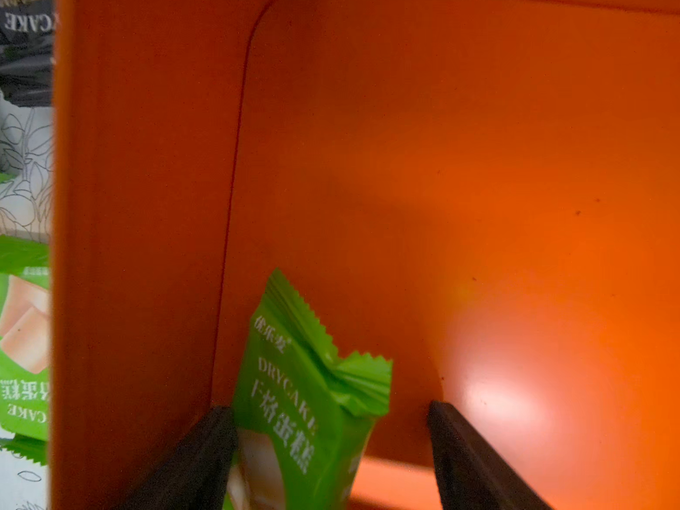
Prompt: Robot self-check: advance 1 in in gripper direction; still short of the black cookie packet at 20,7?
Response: yes

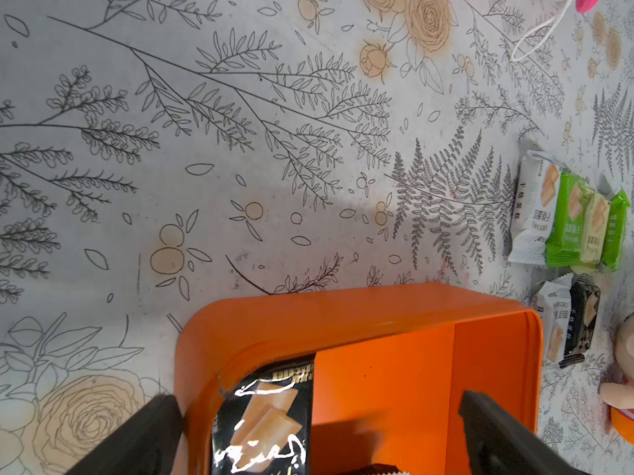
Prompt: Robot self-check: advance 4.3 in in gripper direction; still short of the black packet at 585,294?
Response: yes

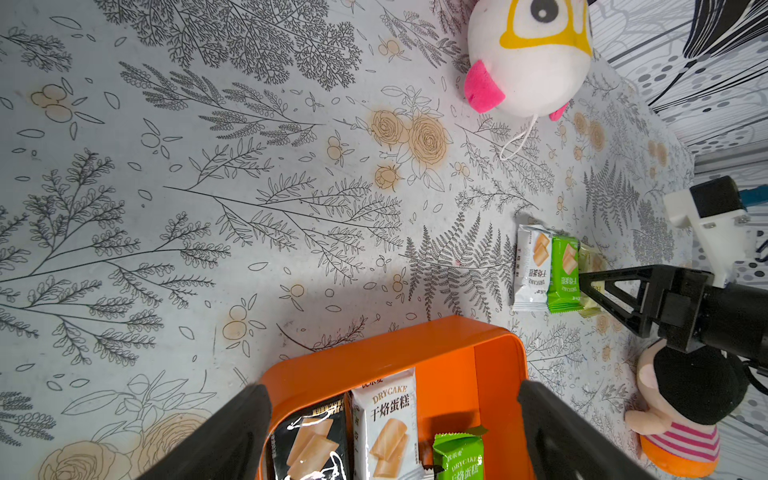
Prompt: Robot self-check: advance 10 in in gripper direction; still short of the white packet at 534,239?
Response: no

